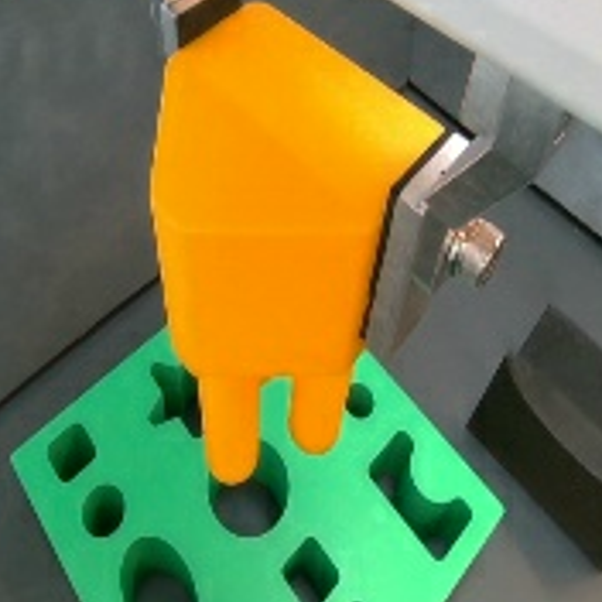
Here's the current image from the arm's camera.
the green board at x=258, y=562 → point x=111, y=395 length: 134 millimeters
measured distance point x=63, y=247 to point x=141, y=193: 78 millimeters
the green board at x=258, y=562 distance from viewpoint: 319 millimeters
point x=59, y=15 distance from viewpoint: 409 millimeters
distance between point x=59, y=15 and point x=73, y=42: 17 millimeters
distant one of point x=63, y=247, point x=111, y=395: point x=63, y=247
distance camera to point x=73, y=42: 417 millimeters
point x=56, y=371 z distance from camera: 421 millimeters
